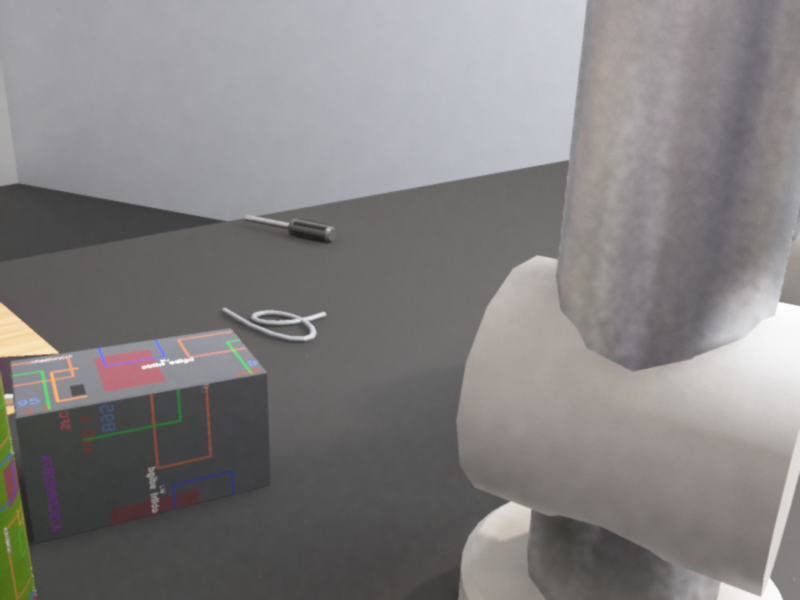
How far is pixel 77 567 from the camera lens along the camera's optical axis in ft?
1.19

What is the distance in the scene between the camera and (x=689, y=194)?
9.04 inches

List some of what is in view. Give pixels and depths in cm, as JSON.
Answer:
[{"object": "screwdriver", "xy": [301, 228], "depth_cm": 92.6}]

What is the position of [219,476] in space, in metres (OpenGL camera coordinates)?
(-0.099, -0.096, -0.413)

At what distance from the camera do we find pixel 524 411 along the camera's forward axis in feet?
0.88

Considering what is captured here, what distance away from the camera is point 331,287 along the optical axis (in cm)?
76.5

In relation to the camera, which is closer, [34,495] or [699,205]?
[699,205]

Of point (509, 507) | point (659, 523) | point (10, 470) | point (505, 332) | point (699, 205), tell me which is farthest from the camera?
point (509, 507)

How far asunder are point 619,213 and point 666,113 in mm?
34

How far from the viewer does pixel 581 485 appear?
0.26 meters

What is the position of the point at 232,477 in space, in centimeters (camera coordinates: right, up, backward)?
(-9.2, -9.8, -41.8)

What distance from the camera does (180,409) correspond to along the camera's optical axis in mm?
390

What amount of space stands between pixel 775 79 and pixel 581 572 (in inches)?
7.18

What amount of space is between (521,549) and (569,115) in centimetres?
247.8

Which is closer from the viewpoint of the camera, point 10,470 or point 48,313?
point 10,470

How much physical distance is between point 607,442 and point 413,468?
21.8 centimetres

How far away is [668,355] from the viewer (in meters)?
0.25

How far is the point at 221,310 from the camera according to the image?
69.4cm
